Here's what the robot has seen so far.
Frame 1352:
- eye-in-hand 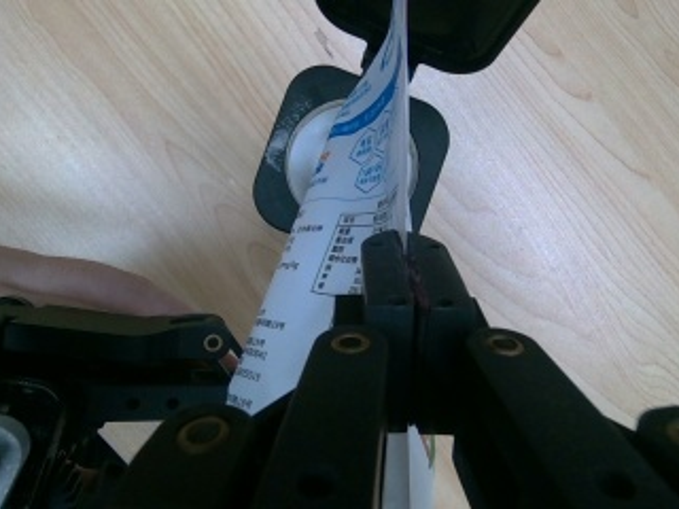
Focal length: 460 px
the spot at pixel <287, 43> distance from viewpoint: 10.7 inches.
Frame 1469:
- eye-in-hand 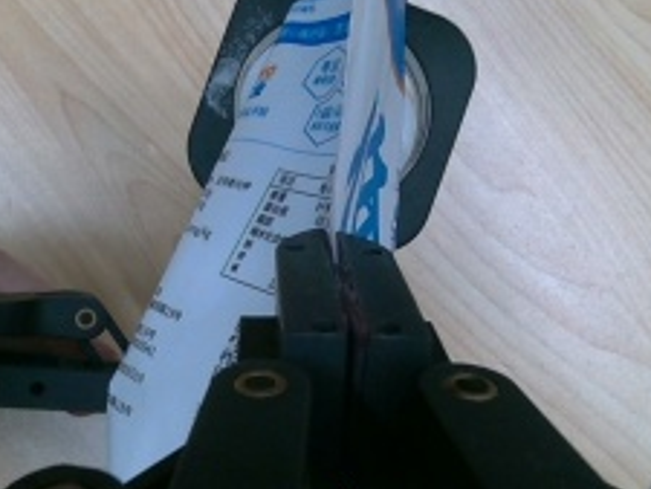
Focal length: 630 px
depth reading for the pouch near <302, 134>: 5.4 inches.
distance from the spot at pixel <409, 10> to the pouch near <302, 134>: 2.9 inches.
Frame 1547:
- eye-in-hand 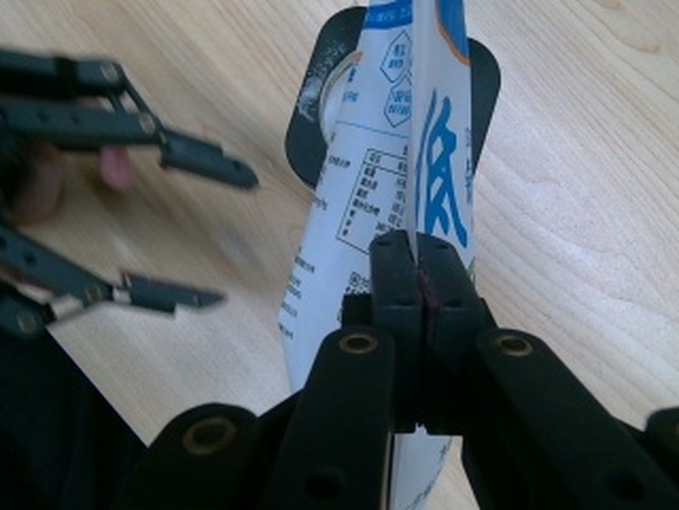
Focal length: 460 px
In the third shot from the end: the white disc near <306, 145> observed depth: 7.7 inches.
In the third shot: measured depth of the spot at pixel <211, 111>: 10.4 inches.
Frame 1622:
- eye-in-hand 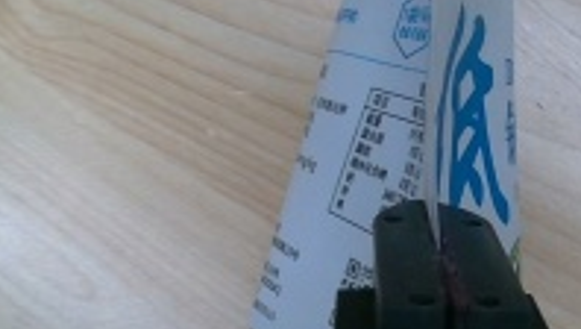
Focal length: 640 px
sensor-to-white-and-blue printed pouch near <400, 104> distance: 5.5 inches.
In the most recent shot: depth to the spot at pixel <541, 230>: 7.5 inches.
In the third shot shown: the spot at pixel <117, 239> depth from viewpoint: 10.4 inches.
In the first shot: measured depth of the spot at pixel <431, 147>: 7.8 inches.
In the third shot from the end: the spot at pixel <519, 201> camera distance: 10.8 inches.
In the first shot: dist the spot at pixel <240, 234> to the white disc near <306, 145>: 3.8 inches.
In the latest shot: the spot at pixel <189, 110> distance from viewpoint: 8.0 inches.
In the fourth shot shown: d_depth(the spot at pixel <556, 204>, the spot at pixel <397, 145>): 2.0 inches.
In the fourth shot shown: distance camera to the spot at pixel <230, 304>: 7.7 inches.
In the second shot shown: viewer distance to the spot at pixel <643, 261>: 11.1 inches.
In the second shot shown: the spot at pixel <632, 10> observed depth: 11.1 inches.
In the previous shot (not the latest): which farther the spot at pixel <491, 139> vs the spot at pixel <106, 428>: The spot at pixel <106, 428>.
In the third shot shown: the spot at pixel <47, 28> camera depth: 10.7 inches.
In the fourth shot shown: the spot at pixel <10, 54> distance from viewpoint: 8.3 inches.
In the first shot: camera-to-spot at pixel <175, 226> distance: 10.7 inches.
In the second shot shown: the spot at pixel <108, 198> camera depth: 10.0 inches.
